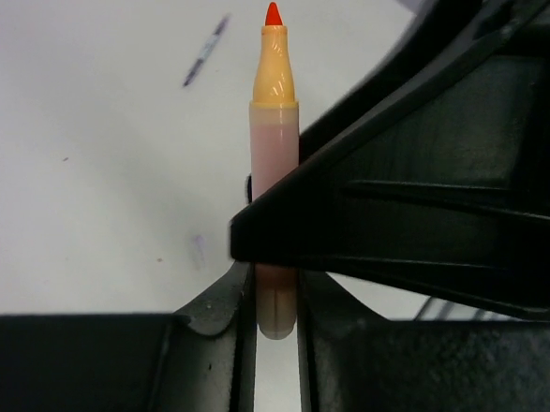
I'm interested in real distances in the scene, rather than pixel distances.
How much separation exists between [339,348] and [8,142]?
0.407 metres

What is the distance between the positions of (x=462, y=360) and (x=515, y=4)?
7.0 cm

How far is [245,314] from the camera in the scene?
0.081 m

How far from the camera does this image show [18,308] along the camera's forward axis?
28.7cm

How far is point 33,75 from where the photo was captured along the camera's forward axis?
1.271 feet

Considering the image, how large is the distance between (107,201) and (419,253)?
31.7 centimetres

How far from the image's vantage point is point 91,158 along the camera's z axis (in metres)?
0.358

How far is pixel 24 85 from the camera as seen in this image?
0.379 m

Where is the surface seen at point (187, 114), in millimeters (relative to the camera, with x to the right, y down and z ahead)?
(-96, -101, 406)

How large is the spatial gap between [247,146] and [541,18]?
349 millimetres

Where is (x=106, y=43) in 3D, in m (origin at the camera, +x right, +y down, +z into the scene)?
(-0.198, -0.191, 0.428)

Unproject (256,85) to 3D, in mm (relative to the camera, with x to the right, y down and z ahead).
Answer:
(-5, -33, 99)

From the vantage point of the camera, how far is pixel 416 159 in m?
0.082

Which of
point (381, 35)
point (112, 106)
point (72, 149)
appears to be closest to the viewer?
point (72, 149)

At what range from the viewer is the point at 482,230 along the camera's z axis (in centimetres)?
8.4

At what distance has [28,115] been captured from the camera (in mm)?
365

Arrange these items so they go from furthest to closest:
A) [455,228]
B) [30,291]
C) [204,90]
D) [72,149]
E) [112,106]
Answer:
[204,90] > [112,106] > [72,149] > [30,291] > [455,228]

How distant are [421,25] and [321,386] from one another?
11.6 cm

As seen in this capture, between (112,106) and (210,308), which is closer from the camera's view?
(210,308)

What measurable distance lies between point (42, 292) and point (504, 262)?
0.326 metres

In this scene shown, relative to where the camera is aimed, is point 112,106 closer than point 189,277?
No

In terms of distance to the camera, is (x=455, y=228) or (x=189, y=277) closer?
(x=455, y=228)

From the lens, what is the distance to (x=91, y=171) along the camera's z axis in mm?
352
